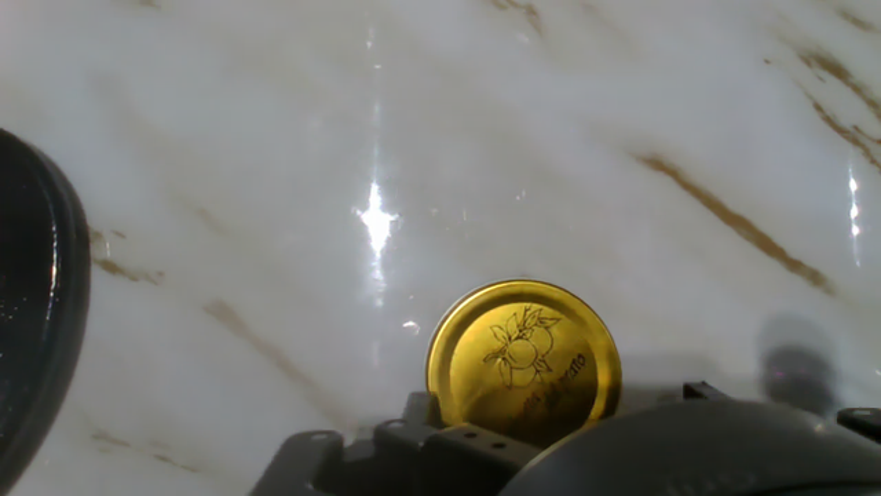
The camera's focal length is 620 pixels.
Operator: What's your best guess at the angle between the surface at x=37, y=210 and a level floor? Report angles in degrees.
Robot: 4°
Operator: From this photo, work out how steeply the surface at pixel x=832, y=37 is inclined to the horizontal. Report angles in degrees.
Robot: 0°
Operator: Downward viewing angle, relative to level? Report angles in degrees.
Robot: 85°
